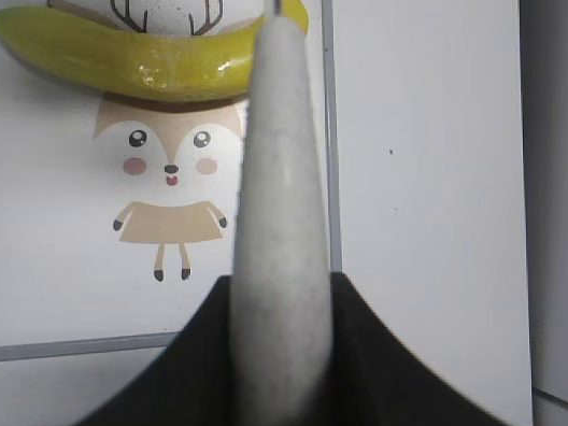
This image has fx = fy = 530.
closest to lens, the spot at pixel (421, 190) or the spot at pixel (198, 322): spot at pixel (198, 322)
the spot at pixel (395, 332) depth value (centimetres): 35
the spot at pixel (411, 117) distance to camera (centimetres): 36
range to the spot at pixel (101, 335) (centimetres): 31
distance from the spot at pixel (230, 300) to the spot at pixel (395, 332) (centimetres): 28
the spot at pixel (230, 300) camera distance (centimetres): 10
